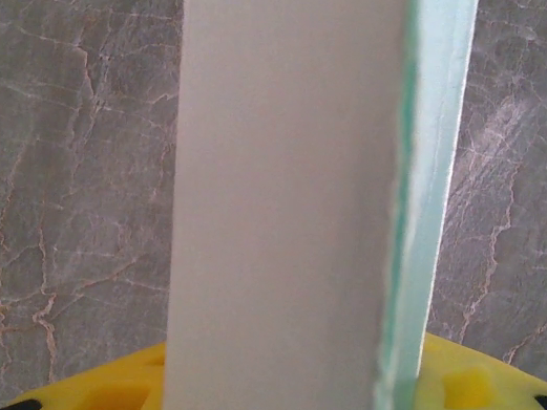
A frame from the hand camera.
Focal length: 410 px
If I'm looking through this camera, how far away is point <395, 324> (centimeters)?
6.2 centimeters
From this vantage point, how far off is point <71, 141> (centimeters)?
15.7 centimeters
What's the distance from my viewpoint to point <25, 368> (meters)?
0.167 meters
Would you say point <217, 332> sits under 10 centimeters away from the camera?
yes
